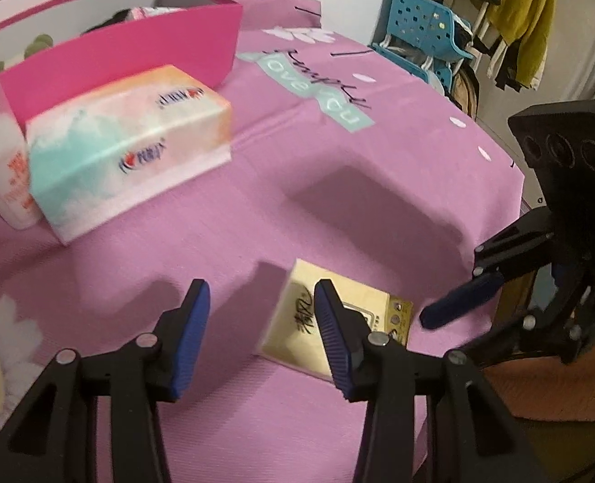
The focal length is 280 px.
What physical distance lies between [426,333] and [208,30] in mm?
281

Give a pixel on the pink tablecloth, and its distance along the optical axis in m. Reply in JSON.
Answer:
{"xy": [317, 213], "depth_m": 0.193}

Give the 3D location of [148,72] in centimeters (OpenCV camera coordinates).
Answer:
(-10.4, -12.1, 15.3)

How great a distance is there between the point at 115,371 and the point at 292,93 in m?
0.289

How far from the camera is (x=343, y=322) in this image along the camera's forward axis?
0.301 feet

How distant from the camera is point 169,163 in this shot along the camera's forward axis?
0.476 ft

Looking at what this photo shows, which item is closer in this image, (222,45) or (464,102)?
(222,45)

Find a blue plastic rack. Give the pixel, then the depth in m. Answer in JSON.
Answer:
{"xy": [421, 36], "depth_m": 0.593}

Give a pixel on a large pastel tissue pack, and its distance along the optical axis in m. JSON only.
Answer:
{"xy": [126, 141], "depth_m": 0.113}

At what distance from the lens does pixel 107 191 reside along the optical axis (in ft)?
0.404

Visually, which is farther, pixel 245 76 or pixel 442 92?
pixel 442 92

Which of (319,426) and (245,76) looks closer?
(319,426)

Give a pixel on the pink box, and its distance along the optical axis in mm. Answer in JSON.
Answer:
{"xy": [126, 45], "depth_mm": 130}

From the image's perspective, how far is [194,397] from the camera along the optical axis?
116 mm

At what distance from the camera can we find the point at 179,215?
16.3 cm

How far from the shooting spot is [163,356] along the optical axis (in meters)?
0.072

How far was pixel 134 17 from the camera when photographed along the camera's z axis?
0.451 ft

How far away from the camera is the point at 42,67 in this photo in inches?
3.58

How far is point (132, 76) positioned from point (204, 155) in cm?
8.7

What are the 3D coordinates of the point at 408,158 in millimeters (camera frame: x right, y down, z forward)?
(115, -81, 260)

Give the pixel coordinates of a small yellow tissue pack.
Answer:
(367,308)

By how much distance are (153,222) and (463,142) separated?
1.267 ft
